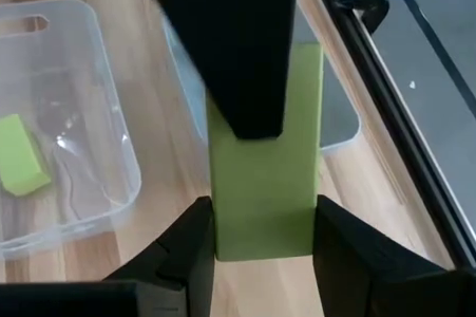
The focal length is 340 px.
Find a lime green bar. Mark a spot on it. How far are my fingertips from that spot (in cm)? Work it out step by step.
Where the fingertips would meet: at (261, 209), depth ≈ 10.9 cm
Lime green bar: at (265, 162), depth ≈ 9.0 cm
Forward = object depth - fingertip depth = 9.0 - 10.9 = -1.9 cm
Right of the fingertips ≈ -0.1 cm
Down from the fingertips ≈ -1.6 cm
Straight-line distance = √(forward² + right² + down²) = √((-1.9)² + (-0.1)² + (-1.6)²) = 2.5 cm
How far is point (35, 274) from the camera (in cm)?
27.7
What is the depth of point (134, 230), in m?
0.306
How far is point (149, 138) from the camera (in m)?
0.345
